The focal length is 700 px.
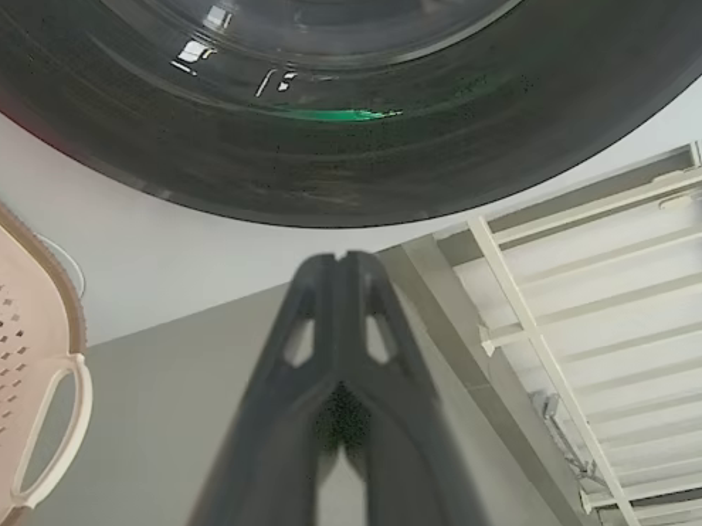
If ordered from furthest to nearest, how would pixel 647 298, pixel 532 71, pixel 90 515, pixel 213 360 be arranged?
1. pixel 647 298
2. pixel 213 360
3. pixel 90 515
4. pixel 532 71

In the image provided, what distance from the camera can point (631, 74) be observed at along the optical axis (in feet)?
1.207

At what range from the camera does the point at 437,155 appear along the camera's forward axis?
0.421 meters

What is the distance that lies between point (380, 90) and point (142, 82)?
0.481ft

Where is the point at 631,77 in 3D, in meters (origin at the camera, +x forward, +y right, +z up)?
(0.368, 0.152, 0.100)

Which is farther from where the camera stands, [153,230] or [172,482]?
[172,482]

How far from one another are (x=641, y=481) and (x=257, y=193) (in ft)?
7.814

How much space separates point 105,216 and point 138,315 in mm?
107

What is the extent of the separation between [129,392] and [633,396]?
5.717ft

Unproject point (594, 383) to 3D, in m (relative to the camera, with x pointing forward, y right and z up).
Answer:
(2.081, 0.720, -0.355)

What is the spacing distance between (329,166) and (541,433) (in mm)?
1950

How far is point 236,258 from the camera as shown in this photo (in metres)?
0.501

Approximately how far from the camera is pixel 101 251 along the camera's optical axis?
0.506 m

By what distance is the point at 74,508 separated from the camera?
26.78 inches

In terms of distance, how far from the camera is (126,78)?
0.409m

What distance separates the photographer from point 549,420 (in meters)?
2.216

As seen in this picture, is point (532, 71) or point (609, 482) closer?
point (532, 71)

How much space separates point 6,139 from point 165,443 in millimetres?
476

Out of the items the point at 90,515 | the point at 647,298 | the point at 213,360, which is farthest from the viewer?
the point at 647,298

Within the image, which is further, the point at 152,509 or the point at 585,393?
the point at 585,393

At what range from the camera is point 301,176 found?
0.431 m

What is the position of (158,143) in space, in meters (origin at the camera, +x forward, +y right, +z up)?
(0.421, -0.119, 0.073)

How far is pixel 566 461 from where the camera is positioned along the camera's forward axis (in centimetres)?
232.0
